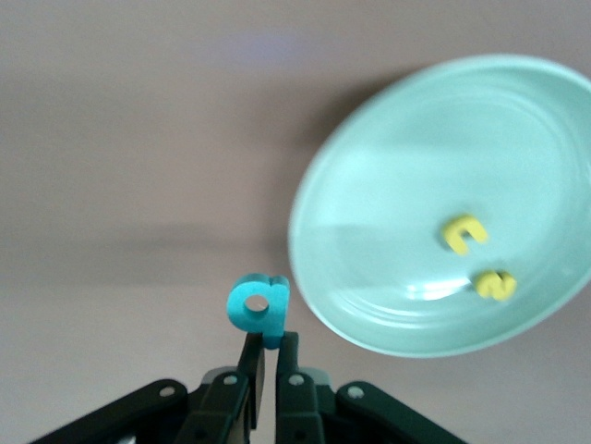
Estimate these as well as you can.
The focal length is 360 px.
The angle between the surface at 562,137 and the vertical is 67°.
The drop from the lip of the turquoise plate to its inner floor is 2 centimetres.
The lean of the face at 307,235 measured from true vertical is 42°.
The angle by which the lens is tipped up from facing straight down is 29°.
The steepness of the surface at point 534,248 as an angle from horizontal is 15°.
